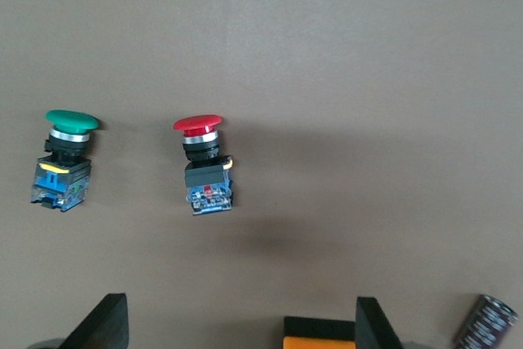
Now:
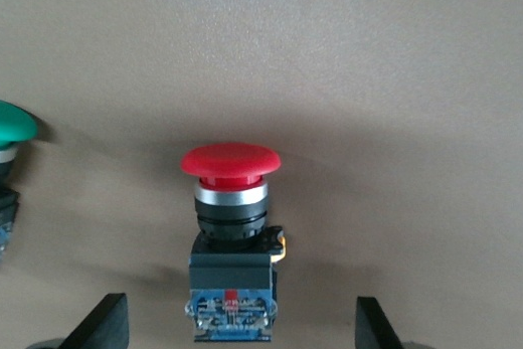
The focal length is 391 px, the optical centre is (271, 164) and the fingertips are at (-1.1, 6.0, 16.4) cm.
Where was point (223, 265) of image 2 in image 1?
[201, 173]
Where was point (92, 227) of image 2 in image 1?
[132, 172]
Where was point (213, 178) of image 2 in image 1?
[189, 130]
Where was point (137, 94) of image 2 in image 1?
[146, 98]
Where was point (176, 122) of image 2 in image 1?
[168, 109]
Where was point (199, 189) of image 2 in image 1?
[184, 138]
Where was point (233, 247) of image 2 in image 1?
[205, 164]
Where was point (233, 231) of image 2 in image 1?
[203, 155]
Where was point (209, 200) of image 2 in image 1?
[189, 142]
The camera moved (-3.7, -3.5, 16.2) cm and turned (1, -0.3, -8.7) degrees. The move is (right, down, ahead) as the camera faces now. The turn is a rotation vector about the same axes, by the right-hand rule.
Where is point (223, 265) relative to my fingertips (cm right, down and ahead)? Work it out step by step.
Match in image 1: (201, 173)
Lens distortion: small
Without the rotation = (201, 173) rotated by (-1, 0.3, 8.7) degrees = (202, 169)
Disparity in y = 169 - 265 = -96 px
Pixels from centre = 169 - 164 = 5 px
Depth = (focal length × move down - pixels from centre × move ahead) / disparity = (391 × (-3.5) - 5 × 16.2) / (-96) = (-1368.5 - 81) / (-96) = -1449.5 / (-96) = 15.1 cm
Right of the camera = (x - centre x) × depth / focal length = (223 - 271) × 15.1 / 391 = -1.9 cm
Down from the camera = (y - centre y) × depth / focal length = (265 - 164) × 15.1 / 391 = 3.9 cm
Offset = (right, down, depth) - fingertips = (-1.9, 3.9, 15.1) - (-1.1, 6.0, 16.4) = (-0.8, -2.1, -1.3) cm
Would closing now pinch that exact spot? no
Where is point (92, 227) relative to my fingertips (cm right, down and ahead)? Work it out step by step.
Match in image 1: (132, 172)
Lens distortion: small
Without the rotation = (132, 172) rotated by (-1, 0.3, 8.7) degrees = (134, 158)
Disparity in y = 158 - 227 = -69 px
Pixels from centre = 158 - 164 = -6 px
Depth = (focal length × move down - pixels from centre × move ahead) / disparity = (391 × (-3.5) - (-6) × 16.2) / (-69) = (-1368.5 - (-97.2)) / (-69) = -1271.3 / (-69) = 18.4 cm
Right of the camera = (x - centre x) × depth / focal length = (92 - 271) × 18.4 / 391 = -8.4 cm
Down from the camera = (y - centre y) × depth / focal length = (227 - 164) × 18.4 / 391 = 3.0 cm
Offset = (right, down, depth) - fingertips = (-8.4, 3.0, 18.4) - (-1.1, 6.0, 16.4) = (-7.3, -3.0, 2.0) cm
Would closing now pinch that exact spot? no
